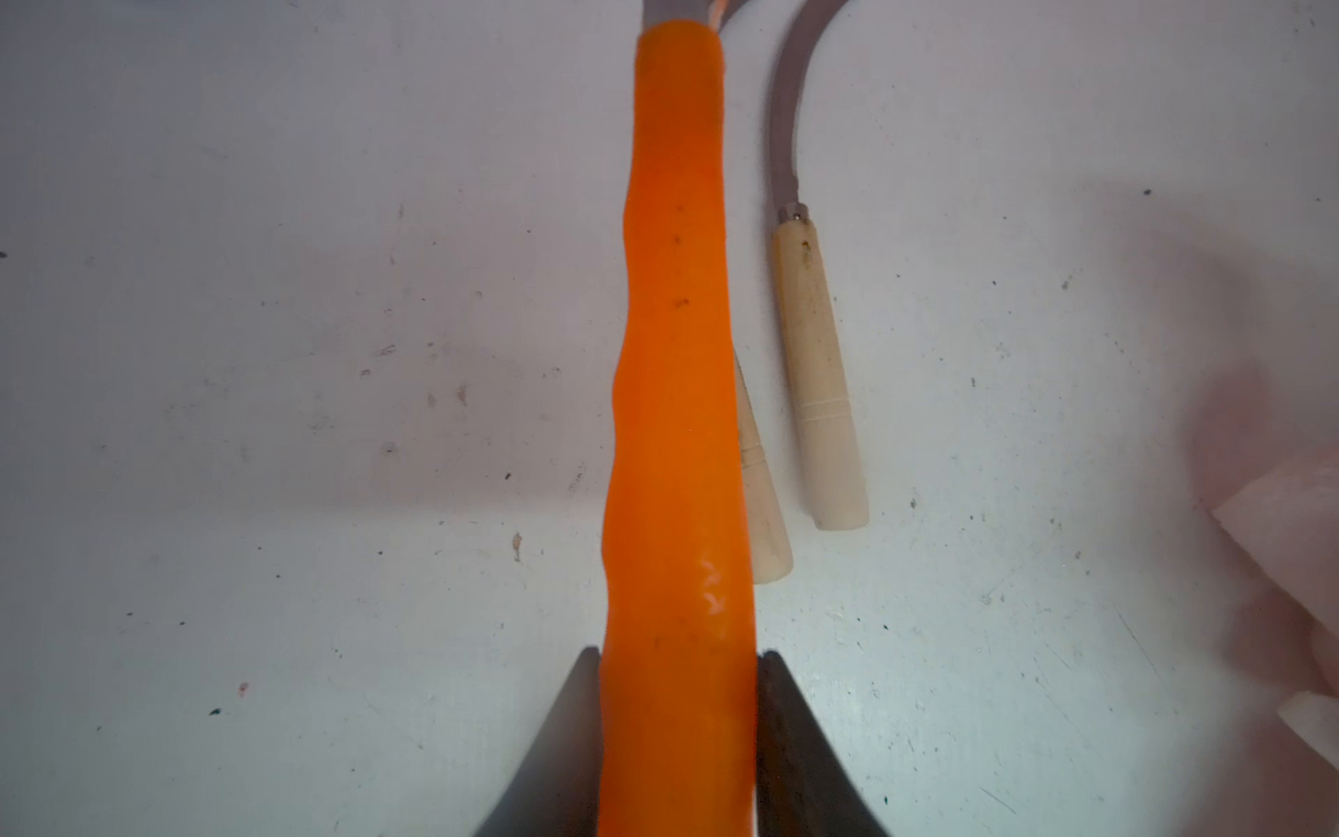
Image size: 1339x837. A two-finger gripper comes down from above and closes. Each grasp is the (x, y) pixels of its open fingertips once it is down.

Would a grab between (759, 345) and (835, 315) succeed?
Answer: Yes

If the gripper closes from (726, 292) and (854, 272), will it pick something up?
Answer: Yes

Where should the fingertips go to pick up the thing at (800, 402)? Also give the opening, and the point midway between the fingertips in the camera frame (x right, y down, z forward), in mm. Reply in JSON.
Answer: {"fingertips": [[748, 283], [834, 282]], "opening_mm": 42, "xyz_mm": [56, -56, 217]}

